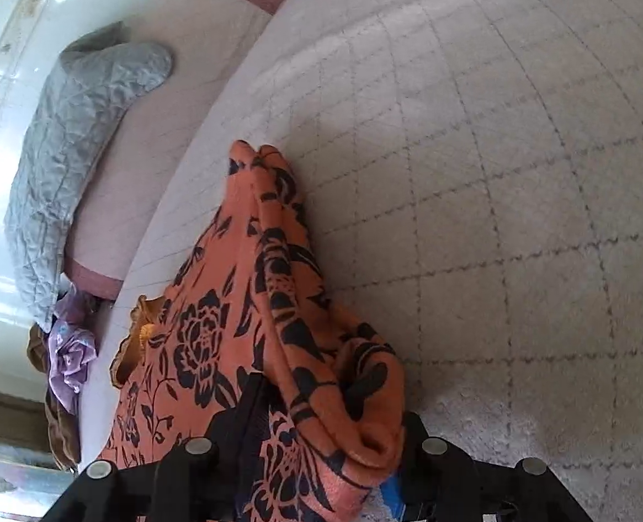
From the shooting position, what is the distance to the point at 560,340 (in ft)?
0.289

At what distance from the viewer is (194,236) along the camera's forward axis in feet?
1.147

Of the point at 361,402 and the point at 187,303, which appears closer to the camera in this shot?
the point at 361,402

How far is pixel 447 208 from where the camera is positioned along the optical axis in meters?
0.137

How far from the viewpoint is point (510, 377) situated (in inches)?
3.79

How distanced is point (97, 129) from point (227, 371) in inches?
20.86

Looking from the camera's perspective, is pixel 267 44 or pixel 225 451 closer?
pixel 225 451

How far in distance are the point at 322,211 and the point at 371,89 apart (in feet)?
0.296

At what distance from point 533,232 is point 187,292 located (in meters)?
0.239

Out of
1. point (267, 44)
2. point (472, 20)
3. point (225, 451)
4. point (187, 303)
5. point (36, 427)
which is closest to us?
point (225, 451)

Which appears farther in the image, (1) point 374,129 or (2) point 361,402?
(1) point 374,129

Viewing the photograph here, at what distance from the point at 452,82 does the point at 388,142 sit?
1.98 inches

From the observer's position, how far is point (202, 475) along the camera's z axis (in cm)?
6.6

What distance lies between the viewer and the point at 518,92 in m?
0.123

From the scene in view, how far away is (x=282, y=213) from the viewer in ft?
0.585

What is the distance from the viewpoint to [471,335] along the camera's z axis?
0.112 meters

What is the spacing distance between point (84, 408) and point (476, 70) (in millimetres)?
988

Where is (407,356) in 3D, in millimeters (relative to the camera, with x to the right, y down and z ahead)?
(34, 37, 129)

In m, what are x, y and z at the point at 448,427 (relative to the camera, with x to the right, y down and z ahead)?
(0.046, 0.059, 0.106)

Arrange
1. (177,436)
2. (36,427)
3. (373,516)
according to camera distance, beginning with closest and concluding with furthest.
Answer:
(373,516), (177,436), (36,427)

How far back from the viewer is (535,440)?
8.2 cm

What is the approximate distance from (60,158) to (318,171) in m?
0.517

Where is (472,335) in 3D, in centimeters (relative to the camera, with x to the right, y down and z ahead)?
(5.4, 2.6, 11.2)
